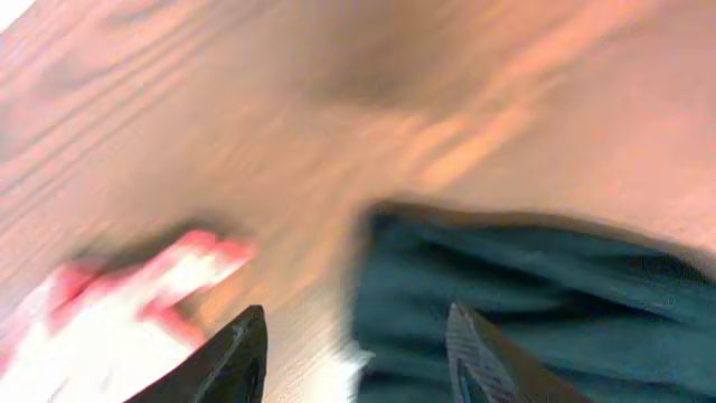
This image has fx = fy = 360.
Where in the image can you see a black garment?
(537, 292)
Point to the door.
This image doesn't seem to have a door in it.
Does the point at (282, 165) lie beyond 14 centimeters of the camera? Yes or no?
Yes
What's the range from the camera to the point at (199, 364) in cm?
6.4 centimeters
